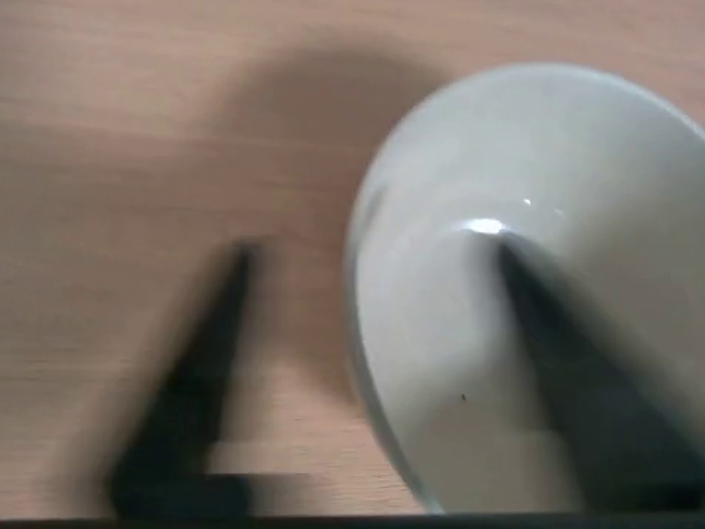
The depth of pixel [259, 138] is 16.6 centimetres.
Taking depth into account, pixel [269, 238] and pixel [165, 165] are 4.1 centimetres apart.
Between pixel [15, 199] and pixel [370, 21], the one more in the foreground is pixel [15, 199].
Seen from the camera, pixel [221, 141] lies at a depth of 16.2 centimetres.
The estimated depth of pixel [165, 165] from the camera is 15.6 centimetres.
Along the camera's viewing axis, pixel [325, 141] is 17.3 centimetres out.
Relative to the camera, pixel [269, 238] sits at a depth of 16.0 centimetres.
